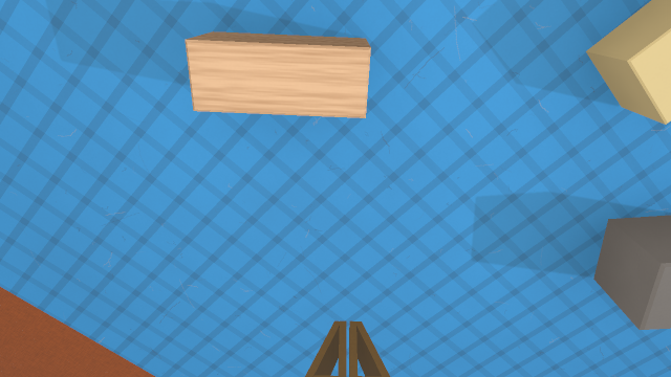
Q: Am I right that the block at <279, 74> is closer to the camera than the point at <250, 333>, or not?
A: Yes
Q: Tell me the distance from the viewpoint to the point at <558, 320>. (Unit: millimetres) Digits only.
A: 217
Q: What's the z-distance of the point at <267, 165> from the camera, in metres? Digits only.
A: 0.18
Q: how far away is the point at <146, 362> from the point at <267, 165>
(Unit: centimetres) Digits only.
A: 15
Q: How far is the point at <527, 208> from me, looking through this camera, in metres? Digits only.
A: 0.19
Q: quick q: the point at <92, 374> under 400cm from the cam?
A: Yes
